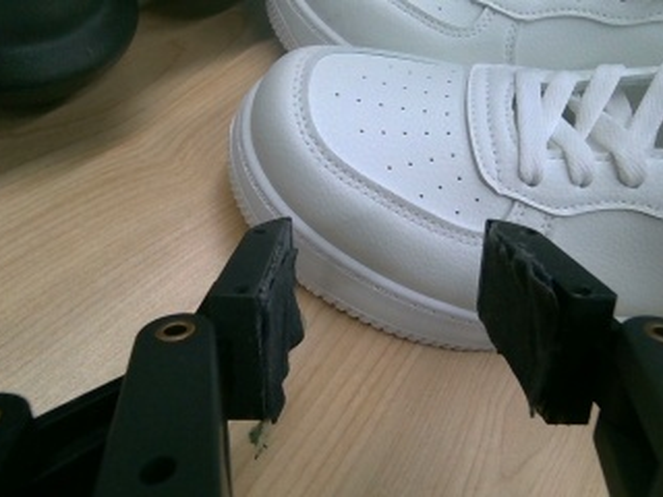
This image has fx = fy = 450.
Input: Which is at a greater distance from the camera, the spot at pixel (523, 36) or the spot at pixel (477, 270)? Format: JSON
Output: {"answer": "spot at pixel (523, 36)"}
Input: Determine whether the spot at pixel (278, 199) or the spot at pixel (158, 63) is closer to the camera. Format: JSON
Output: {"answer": "spot at pixel (278, 199)"}
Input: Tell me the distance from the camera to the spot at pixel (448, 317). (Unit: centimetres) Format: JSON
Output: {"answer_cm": 15.7}
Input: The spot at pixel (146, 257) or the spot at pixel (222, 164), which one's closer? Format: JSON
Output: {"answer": "spot at pixel (146, 257)"}
